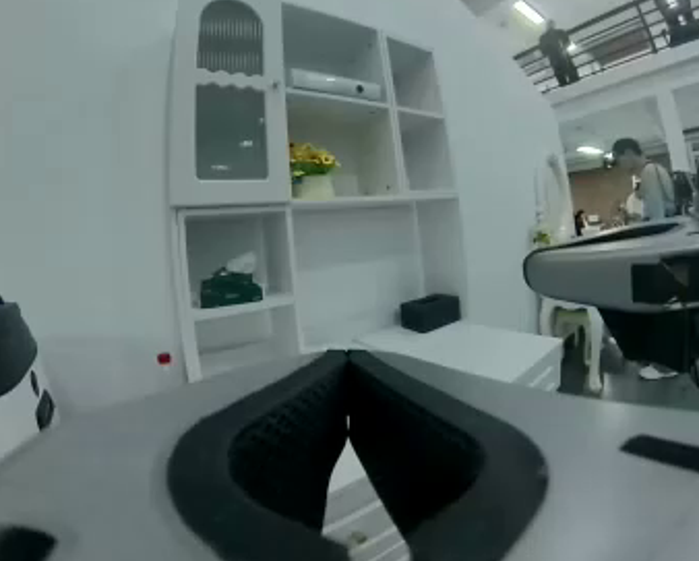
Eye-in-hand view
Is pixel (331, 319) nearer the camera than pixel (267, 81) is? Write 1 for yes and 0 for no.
0
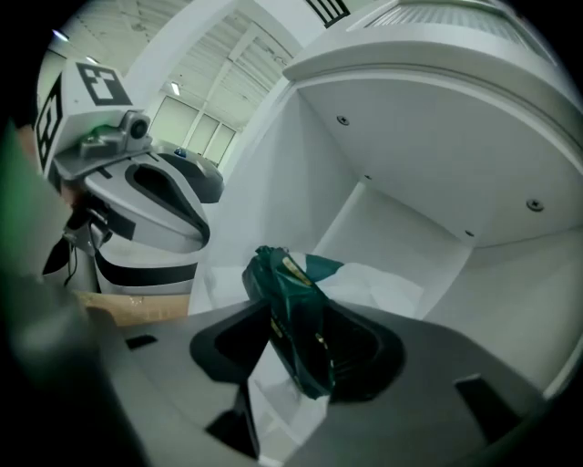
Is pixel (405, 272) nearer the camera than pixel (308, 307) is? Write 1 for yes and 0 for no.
0
